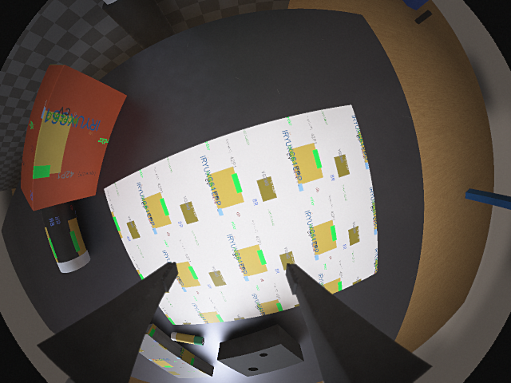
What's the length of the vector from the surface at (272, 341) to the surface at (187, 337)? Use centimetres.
12.5
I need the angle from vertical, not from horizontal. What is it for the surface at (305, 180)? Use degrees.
90
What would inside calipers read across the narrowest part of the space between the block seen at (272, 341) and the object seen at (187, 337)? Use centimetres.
2.3
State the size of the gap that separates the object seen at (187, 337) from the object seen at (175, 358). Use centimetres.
1.7
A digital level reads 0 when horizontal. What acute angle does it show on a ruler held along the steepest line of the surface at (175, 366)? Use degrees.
0
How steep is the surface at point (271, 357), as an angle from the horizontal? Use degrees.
1
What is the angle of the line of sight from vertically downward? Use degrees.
8
